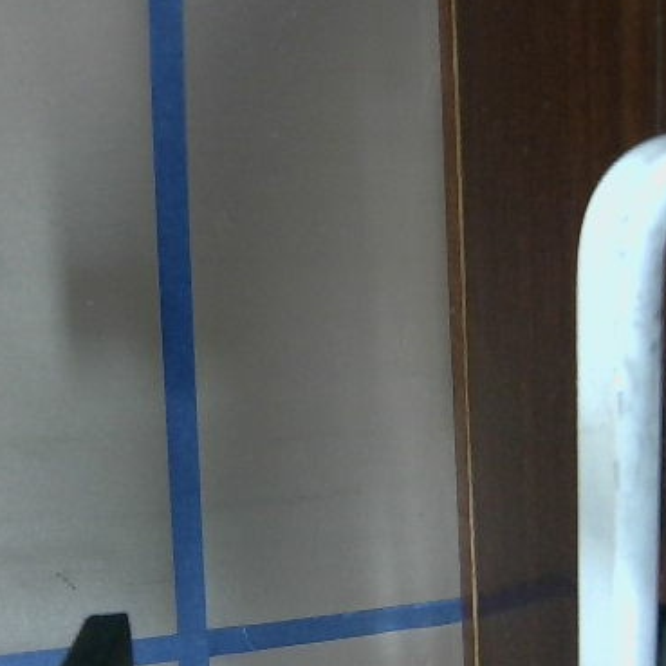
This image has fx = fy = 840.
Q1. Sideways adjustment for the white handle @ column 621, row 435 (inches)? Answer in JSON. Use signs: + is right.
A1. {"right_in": 1.3}

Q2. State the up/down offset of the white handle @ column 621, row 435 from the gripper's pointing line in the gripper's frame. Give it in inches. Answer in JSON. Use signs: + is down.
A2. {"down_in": -1.8}

